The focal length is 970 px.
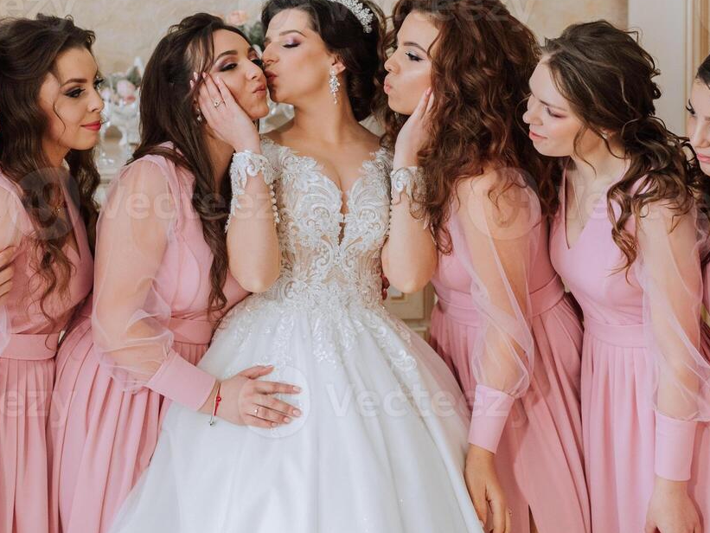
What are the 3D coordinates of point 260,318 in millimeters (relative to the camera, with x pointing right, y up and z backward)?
(-186, -102, -1902)

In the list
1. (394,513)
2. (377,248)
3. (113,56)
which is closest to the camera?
(394,513)

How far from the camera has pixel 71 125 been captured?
1.85 meters

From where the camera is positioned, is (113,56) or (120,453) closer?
(120,453)

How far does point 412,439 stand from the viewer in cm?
173

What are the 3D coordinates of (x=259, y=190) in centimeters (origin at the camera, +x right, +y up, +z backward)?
(-18, 14, -182)

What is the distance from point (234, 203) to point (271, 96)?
1.01 ft

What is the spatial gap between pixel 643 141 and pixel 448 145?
1.20 ft

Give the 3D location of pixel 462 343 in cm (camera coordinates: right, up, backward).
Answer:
(22, -16, -205)

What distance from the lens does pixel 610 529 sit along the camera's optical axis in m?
1.90

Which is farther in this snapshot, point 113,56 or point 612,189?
point 113,56

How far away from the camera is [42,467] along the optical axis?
5.84 ft

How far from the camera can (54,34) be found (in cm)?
186

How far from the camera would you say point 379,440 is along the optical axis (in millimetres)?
1690

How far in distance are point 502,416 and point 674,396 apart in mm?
305

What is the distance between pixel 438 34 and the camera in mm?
1918

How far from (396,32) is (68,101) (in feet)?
2.26

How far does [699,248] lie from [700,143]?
0.68ft

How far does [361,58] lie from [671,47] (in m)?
1.51

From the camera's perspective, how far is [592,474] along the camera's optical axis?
1.91 meters

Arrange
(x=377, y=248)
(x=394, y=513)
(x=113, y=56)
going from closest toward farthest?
(x=394, y=513)
(x=377, y=248)
(x=113, y=56)

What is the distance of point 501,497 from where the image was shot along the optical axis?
177cm
